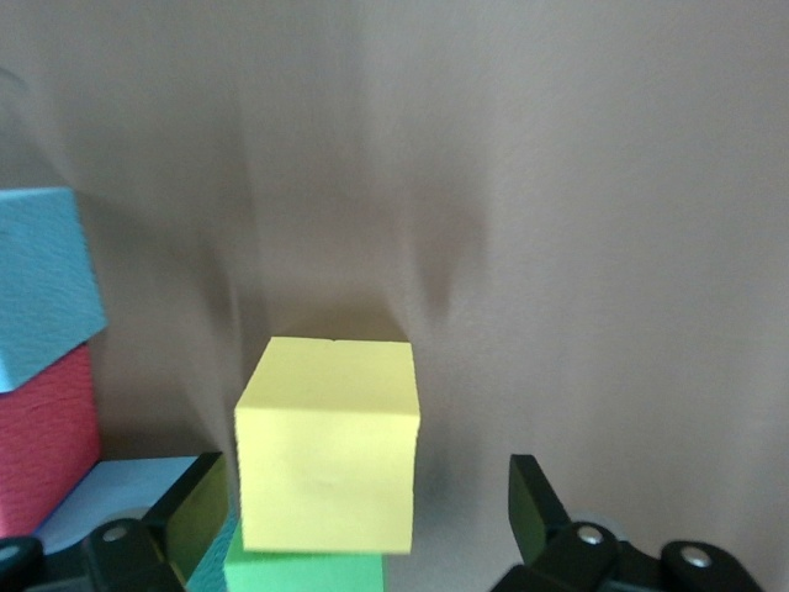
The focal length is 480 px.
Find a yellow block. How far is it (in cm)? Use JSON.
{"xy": [327, 410], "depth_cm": 14.3}
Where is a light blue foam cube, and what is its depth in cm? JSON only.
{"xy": [51, 301], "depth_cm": 17.3}
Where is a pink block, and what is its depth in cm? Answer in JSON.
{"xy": [47, 416], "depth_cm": 18.5}
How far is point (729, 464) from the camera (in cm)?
24.2
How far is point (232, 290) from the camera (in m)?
0.203
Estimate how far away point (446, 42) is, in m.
0.176
